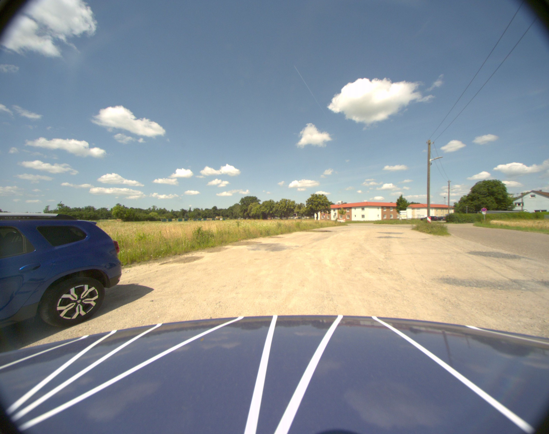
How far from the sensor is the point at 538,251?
771 cm

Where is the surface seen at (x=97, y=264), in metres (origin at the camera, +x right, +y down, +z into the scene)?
(-2.94, 0.75, 3.19)

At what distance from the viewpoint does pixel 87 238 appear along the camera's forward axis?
3.23 metres

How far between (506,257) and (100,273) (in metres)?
12.0

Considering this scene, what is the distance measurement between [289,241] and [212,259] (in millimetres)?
6487

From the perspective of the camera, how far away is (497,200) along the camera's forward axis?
7220 centimetres

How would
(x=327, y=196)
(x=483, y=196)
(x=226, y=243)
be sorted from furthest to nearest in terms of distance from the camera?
1. (x=483, y=196)
2. (x=327, y=196)
3. (x=226, y=243)

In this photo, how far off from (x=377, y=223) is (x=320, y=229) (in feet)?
75.1

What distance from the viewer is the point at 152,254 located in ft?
25.8

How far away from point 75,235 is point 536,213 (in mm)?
100415

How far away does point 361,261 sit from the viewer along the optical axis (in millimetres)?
7193

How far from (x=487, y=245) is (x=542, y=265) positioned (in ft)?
14.7

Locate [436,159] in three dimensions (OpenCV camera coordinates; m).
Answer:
(14.48, -5.35, 17.36)

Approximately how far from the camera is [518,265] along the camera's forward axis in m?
5.81

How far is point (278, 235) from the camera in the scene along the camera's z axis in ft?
59.2

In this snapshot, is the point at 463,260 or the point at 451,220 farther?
the point at 451,220

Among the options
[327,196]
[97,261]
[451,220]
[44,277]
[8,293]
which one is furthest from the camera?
[327,196]

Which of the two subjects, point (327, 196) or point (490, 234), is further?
point (327, 196)

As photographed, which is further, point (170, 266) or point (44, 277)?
point (170, 266)

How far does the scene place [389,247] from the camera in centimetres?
1009

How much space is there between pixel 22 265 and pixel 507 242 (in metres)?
17.1

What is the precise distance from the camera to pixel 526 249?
8.17 m

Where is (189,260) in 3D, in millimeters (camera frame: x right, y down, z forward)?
(-3630, 1730, 8112)
